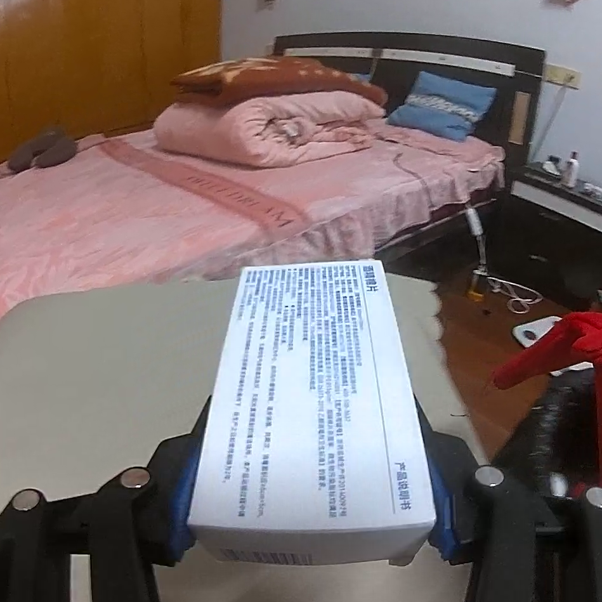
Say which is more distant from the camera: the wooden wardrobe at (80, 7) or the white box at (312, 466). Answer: The wooden wardrobe.
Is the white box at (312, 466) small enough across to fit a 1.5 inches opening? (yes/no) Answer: No.
